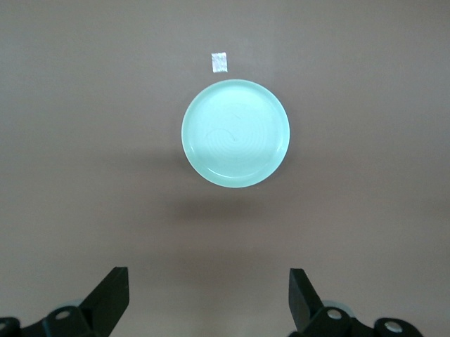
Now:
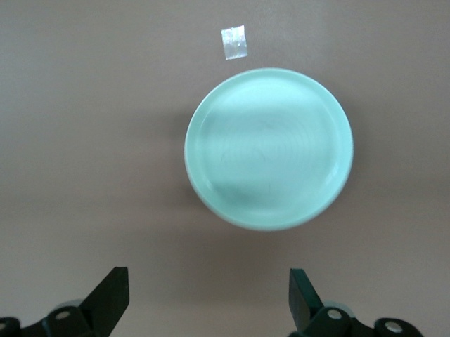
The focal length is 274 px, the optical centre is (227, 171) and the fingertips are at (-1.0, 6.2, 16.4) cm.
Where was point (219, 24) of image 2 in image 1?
[210, 50]
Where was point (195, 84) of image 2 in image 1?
[192, 86]
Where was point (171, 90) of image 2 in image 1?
[176, 88]
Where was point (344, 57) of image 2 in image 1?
[285, 78]
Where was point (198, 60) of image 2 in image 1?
[195, 70]
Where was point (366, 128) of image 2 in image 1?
[298, 123]
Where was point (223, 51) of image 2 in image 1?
[211, 67]
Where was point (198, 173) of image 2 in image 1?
[188, 145]
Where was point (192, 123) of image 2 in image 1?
[188, 110]
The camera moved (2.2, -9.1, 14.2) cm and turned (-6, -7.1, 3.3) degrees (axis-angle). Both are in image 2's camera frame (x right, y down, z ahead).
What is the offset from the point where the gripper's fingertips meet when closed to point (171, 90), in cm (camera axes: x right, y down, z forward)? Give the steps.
Match in image 1: (176, 88)
Lens distortion: small
With the camera's turn undone = (176, 88) rotated by (6, 7.1, -3.3) degrees = (204, 59)
Parallax in x = 204 - 171 = 33 px
Pixels from centre = 204 - 227 = -23 px
Depth = (focal length * move right - pixels from centre * move ahead) / parallax = (274 * 2.2 - (-23) * 14.2) / 33 = (602.8 - (-326.6)) / 33 = 929.4 / 33 = 28.2 cm
Right of the camera = (x - centre x) * depth / focal length = (171 - 227) * 28.2 / 274 = -5.8 cm
Down from the camera = (y - centre y) * depth / focal length = (90 - 171) * 28.2 / 274 = -8.3 cm
From the fingertips = (right, down, depth) - fingertips = (-5.8, -8.3, 28.2) - (-1.0, 6.2, 16.4) = (-4.8, -14.5, 11.8) cm
If I closed now, would that point be between the fingertips? no
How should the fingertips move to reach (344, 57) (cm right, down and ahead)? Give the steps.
Match in image 1: (285, 78)
Lens distortion: small
With the camera's turn undone = (285, 78) rotated by (6, 7.1, -3.3) degrees = (318, 36)
Parallax in x = 318 - 344 = -26 px
Pixels from centre = 318 - 227 = 91 px
Depth = (focal length * move right - pixels from centre * move ahead) / parallax = (274 * 2.2 - 91 * 14.2) / (-26) = (602.8 - 1292.2) / (-26) = -689.4 / (-26) = 26.5 cm
Right of the camera ≈ 11.4 cm
Down from the camera ≈ -11.1 cm
From the fingertips = (right, down, depth) - fingertips = (11.4, -11.1, 26.5) - (-1.0, 6.2, 16.4) = (12.4, -17.3, 10.1) cm
If I closed now, would that point be between the fingertips? no
